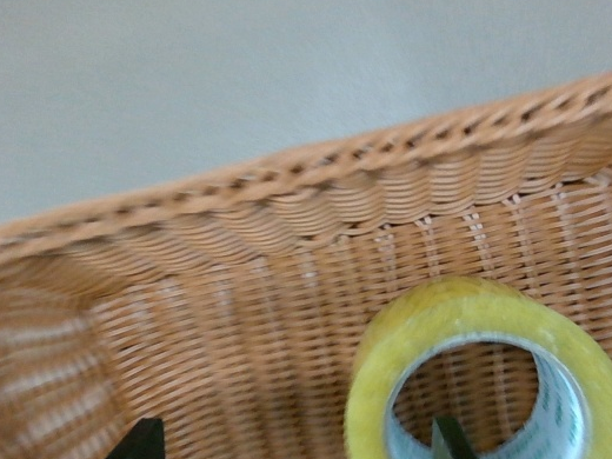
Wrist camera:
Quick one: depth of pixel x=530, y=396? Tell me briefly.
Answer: Maybe 8.7 inches.
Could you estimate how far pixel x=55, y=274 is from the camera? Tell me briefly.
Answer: Roughly 8.2 inches.
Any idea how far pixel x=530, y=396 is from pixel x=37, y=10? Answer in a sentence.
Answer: It comes to 12.6 inches.
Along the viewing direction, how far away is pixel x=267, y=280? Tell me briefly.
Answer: Close to 9.2 inches.
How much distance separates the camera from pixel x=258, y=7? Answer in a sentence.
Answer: It's about 9.2 inches away.
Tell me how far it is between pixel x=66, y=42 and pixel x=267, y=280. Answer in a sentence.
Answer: I get 6.3 inches.
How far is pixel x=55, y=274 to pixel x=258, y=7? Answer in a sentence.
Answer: My estimate is 6.3 inches.
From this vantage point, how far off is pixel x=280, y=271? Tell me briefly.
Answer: Roughly 9.2 inches.
